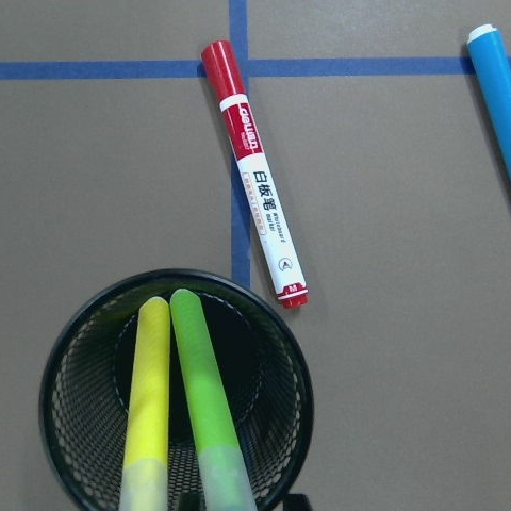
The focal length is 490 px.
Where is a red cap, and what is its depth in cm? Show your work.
Location: (218, 59)
Edge pixels: (213, 43), (230, 95)
Size in pixels = √((230 − 213)² + (95 − 43)²) = 55 px
True size ≈ 3.0 cm
Distance from the camera = focal length × true size ÷ size in pixels = 490 × 3.0 ÷ 55 = 26.7 cm
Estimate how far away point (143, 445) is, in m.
0.141
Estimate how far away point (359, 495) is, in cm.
24.9
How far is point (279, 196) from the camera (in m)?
0.264
